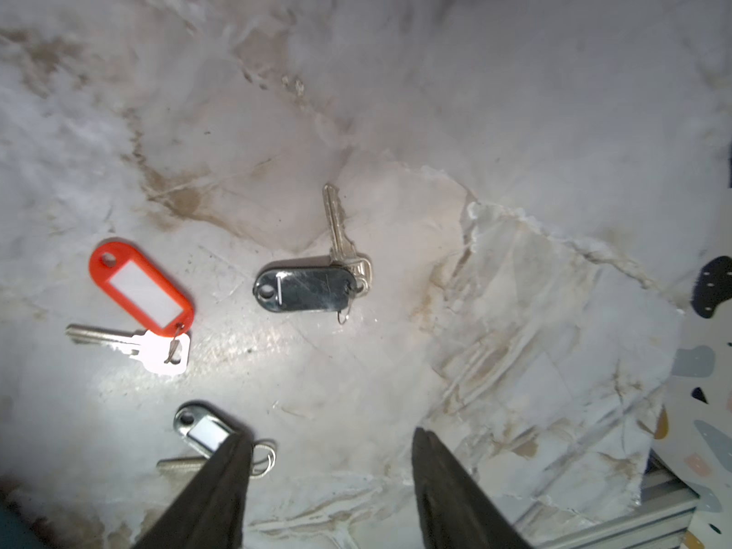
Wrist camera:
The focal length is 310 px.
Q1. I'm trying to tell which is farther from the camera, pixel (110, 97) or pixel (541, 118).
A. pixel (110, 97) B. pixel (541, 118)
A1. B

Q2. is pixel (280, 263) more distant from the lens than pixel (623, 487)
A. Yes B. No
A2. B

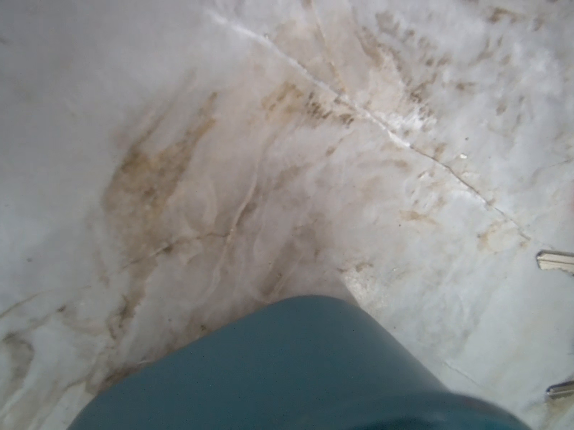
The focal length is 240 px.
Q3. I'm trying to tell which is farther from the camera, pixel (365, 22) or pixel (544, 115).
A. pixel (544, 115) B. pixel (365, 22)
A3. A

